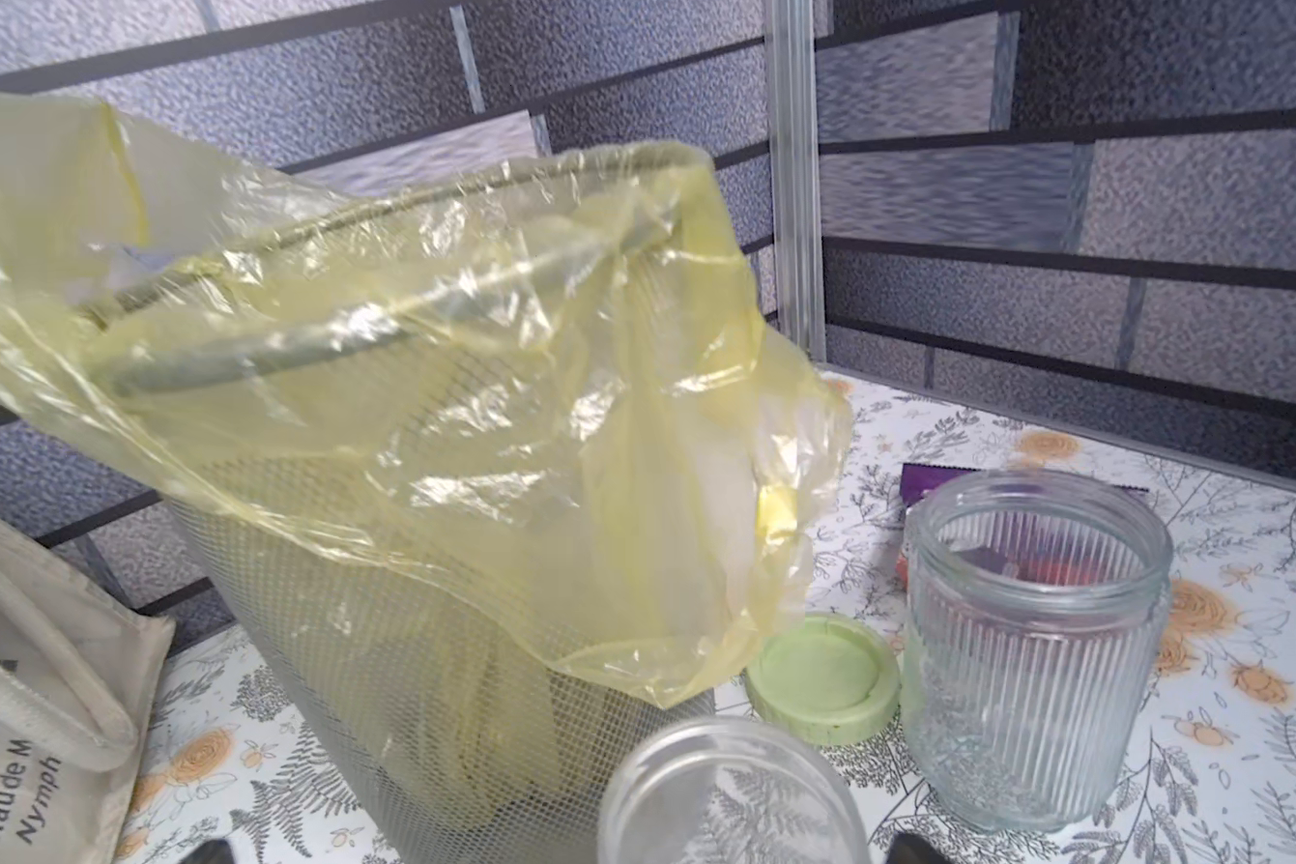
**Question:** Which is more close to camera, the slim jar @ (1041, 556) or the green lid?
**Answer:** the slim jar

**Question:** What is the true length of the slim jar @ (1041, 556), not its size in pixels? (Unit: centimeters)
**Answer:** roughly 14 centimeters

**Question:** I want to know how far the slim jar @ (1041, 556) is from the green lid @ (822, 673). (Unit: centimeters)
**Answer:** roughly 13 centimeters

